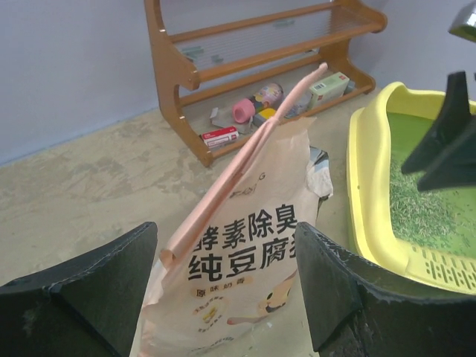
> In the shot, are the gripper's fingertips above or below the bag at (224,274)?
Above
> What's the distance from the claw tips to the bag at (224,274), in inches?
About 4.0 inches
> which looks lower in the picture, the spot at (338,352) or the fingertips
The spot at (338,352)
